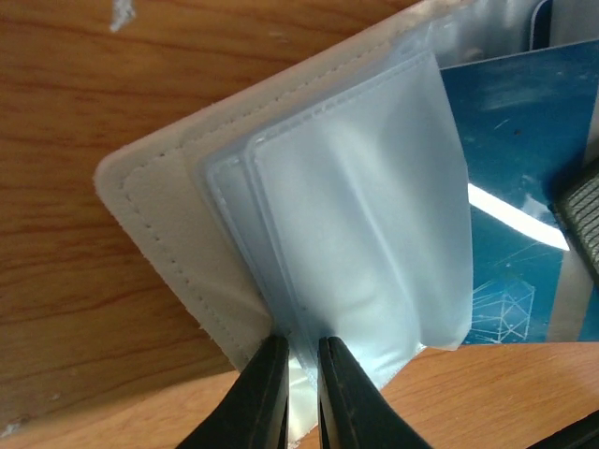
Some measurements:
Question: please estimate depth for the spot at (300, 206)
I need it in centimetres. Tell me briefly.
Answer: The spot at (300, 206) has a depth from the camera of 7.8 cm.

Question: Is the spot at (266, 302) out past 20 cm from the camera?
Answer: Nope

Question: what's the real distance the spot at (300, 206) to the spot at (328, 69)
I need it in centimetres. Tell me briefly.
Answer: The spot at (300, 206) and the spot at (328, 69) are 2.8 cm apart.

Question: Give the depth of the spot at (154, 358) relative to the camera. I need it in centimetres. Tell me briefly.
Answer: The spot at (154, 358) lies at roughly 8.3 cm from the camera.

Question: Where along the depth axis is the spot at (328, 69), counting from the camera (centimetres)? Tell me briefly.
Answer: Seen from the camera, the spot at (328, 69) lies at a depth of 7.0 cm.

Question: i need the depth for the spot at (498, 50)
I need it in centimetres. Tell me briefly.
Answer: The depth of the spot at (498, 50) is 8.1 cm.

